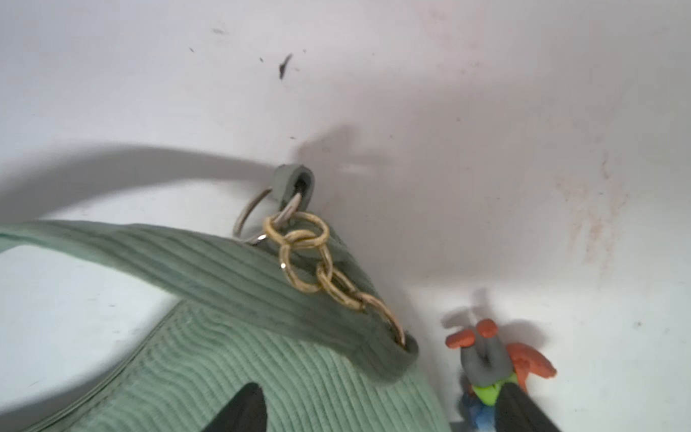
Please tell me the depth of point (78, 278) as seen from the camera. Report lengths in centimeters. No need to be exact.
About 15 centimeters
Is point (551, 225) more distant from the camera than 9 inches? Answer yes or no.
No
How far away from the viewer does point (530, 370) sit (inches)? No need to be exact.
About 6 inches
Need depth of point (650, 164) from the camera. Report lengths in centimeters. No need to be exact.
About 15 centimeters
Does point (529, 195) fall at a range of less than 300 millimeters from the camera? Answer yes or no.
Yes
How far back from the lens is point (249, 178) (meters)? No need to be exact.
About 0.15 meters
